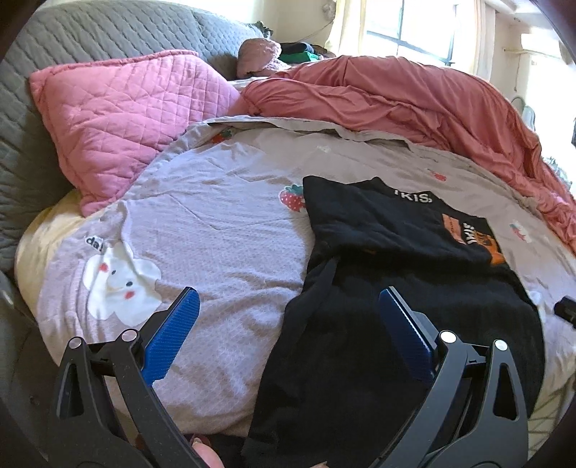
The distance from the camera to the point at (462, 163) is 543 mm.
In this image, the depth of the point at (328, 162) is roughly 462 mm.
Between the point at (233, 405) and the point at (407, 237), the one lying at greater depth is the point at (407, 237).
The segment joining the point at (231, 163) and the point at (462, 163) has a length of 707 mm.
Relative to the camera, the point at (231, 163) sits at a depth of 427 mm.
